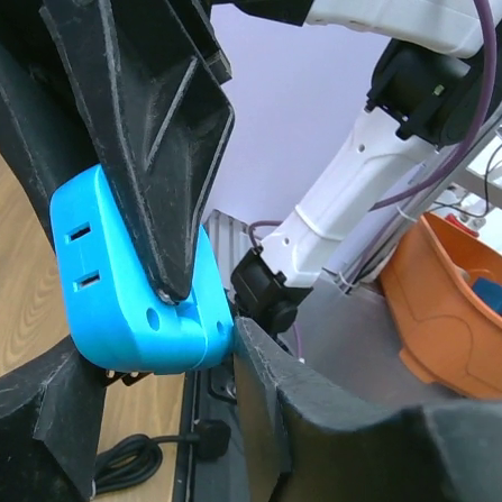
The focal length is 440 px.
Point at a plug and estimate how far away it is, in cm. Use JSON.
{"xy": [213, 431], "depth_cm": 44.8}
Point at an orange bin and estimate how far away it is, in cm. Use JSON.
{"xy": [468, 348], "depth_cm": 68.8}
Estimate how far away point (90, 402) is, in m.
0.10
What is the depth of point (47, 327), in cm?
48.5
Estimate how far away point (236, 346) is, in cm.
11.2
